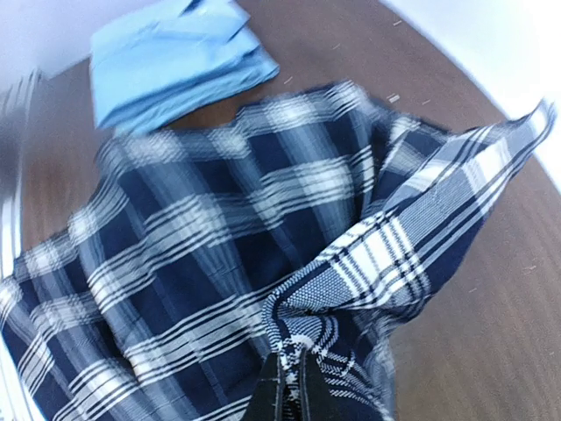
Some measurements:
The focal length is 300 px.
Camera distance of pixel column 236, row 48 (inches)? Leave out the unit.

13.2

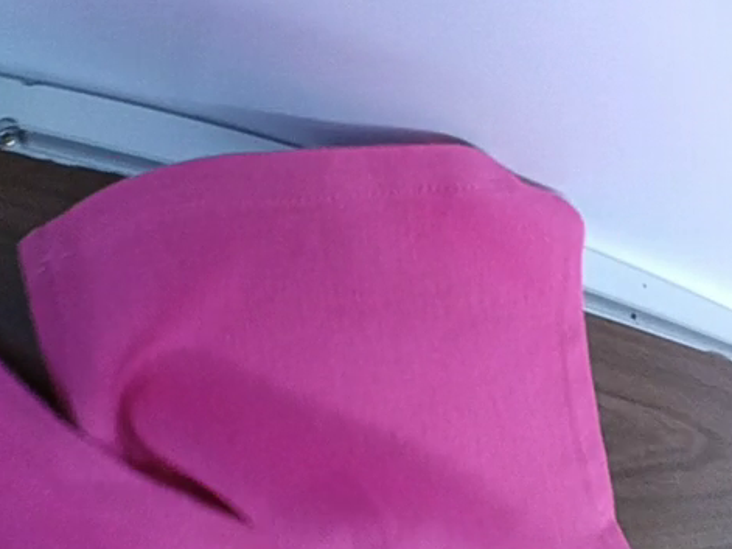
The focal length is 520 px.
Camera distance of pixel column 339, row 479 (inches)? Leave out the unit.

5.9

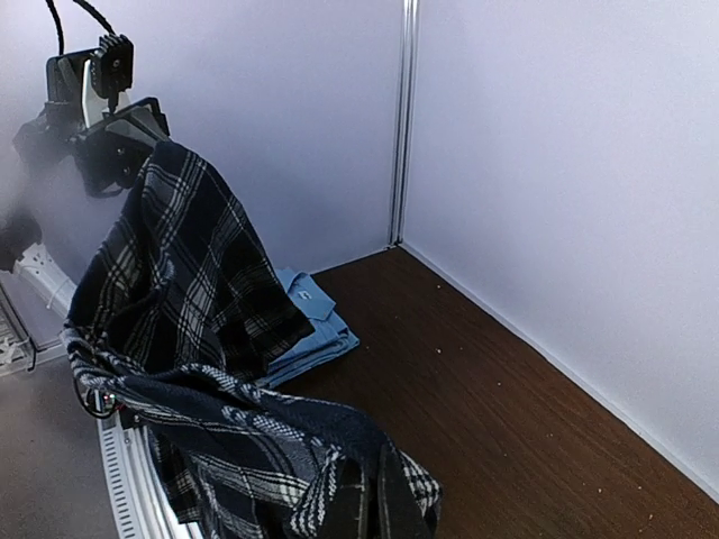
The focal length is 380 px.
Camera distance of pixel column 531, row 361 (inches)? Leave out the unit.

27.9

